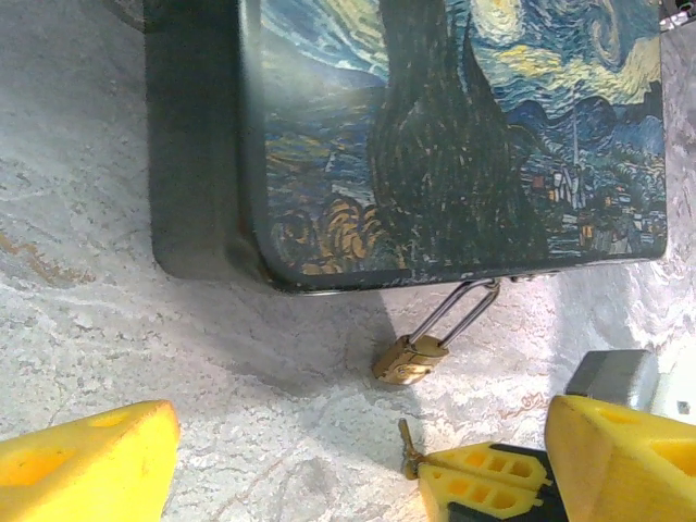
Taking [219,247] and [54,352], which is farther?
[54,352]

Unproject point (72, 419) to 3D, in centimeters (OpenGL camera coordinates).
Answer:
(-8.8, -5.1, -13.6)

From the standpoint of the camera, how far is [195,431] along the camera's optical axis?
16.0cm

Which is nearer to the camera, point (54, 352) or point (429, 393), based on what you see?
point (54, 352)

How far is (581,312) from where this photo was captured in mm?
337

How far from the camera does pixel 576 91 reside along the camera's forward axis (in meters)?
0.166

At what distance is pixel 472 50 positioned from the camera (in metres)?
0.128

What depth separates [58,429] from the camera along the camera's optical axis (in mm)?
77

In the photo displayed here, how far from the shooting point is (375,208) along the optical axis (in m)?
0.105

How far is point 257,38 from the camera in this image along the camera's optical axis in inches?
3.35

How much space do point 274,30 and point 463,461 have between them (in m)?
0.180

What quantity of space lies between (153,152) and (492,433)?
24.7 centimetres

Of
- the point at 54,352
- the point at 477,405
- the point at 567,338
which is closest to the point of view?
the point at 54,352

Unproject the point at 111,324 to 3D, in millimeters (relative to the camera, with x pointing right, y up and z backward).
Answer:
(-79, -21, -143)

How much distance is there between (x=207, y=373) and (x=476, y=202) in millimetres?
116

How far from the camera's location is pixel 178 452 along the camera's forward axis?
0.513 ft

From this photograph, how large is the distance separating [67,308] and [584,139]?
0.650ft

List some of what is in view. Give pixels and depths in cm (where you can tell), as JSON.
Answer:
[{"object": "painted tin", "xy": [435, 141], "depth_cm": 11.8}, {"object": "shackle", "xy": [457, 310]}]
